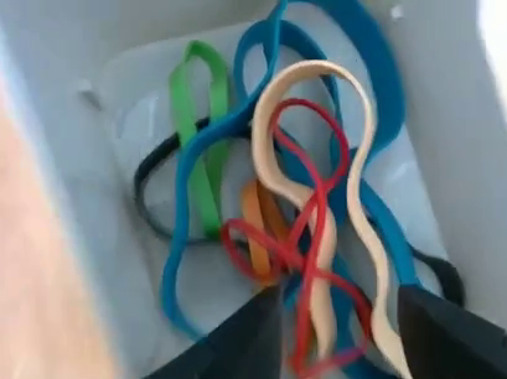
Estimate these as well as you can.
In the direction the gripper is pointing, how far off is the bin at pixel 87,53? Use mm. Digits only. 64
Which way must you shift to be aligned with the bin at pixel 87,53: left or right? left
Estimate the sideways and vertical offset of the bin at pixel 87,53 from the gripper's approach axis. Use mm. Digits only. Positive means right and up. (-90, 65)
